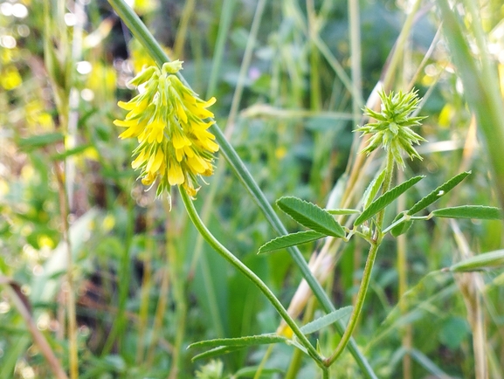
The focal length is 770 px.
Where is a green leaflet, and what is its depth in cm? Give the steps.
Pixel: (386, 199)
Edge pixels: (354, 223), (424, 175)
Size in pixels = sqrt((424 - 354)^2 + (223 - 175)^2) = 85 px
True size ≈ 1.7 cm
Depth = focal length * true size / size in pixels = 770 * 1.7 / 85 = 15.4 cm
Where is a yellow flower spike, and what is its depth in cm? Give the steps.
Pixel: (169, 131)
Edge pixels: (152, 66), (189, 194)
Size in pixels = sqrt((189 - 152)^2 + (194 - 66)^2) = 133 px
True size ≈ 2.7 cm
Depth = focal length * true size / size in pixels = 770 * 2.7 / 133 = 15.6 cm
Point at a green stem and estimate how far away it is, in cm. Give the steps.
Pixel: (367, 268)
Edge pixels: (330, 364), (391, 153)
Size in pixels = sqrt((391 - 330)^2 + (364 - 153)^2) = 220 px
True size ≈ 4.5 cm
Depth = focal length * true size / size in pixels = 770 * 4.5 / 220 = 15.8 cm
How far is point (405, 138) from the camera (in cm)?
15.5
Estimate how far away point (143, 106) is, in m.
0.156
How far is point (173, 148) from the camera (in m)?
0.157
